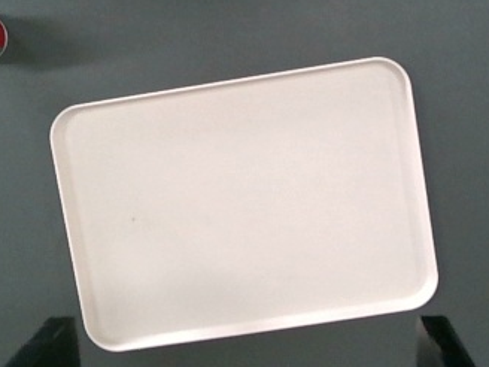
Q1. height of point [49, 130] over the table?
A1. About 0.0 centimeters

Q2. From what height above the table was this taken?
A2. About 59.1 centimeters

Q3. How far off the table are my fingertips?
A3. About 44.0 centimeters

